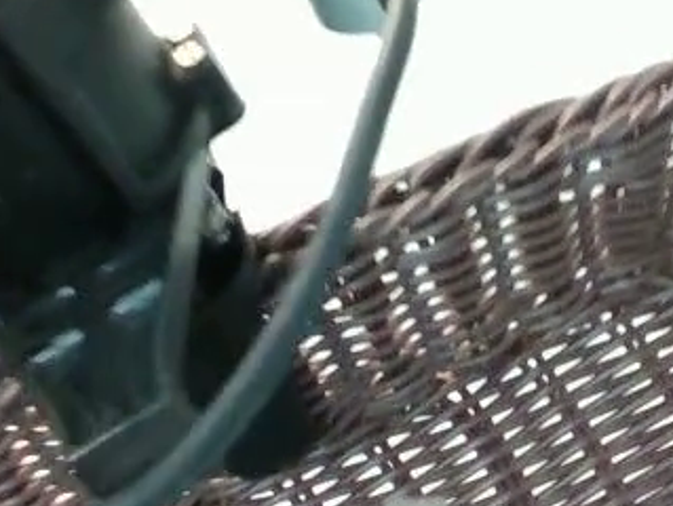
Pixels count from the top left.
* **the point at 579,376 camera depth (cm):** 38.3
* **the point at 148,157 camera depth (cm):** 25.5
* **the point at 224,376 camera depth (cm):** 28.3
* **the point at 355,15 camera depth (cm):** 24.0
* **the point at 498,216 camera depth (cm):** 33.3
* **the point at 543,220 camera depth (cm):** 34.2
